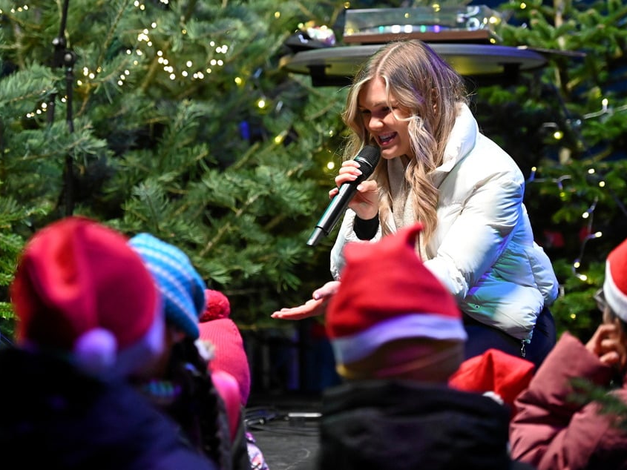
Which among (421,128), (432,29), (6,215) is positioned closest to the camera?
(421,128)

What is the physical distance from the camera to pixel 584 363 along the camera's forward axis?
299 centimetres

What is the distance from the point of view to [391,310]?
255cm

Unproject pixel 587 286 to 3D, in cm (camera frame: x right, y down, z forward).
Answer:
(123, 23, 867)

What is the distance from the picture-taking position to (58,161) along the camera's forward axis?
7175 millimetres

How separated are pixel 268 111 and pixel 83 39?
124 cm

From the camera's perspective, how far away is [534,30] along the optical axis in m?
8.89

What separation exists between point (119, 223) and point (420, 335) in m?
4.95

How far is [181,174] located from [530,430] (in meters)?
5.22

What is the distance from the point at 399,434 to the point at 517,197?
1.99 metres

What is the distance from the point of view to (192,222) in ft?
25.7

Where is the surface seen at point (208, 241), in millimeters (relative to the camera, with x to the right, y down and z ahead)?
(-426, 26, 7856)

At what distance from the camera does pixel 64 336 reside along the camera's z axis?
2.28 m

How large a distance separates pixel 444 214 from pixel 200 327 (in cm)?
82

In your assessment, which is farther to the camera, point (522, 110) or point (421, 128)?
point (522, 110)

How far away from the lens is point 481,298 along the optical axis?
4.33 metres

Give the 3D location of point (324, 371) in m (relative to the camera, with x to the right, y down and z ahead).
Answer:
(0.06, 0.71, 10.04)

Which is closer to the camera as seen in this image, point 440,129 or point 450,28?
point 440,129

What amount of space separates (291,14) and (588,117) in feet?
4.85

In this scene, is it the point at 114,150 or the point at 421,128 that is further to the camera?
the point at 114,150

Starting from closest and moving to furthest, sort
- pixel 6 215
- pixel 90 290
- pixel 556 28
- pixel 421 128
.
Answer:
pixel 90 290
pixel 421 128
pixel 6 215
pixel 556 28

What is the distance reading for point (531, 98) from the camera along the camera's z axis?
30.8 ft

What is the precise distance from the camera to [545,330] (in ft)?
14.7
